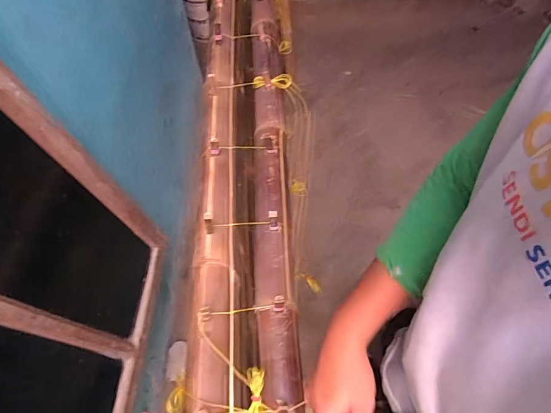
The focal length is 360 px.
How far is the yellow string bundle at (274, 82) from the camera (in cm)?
86.2
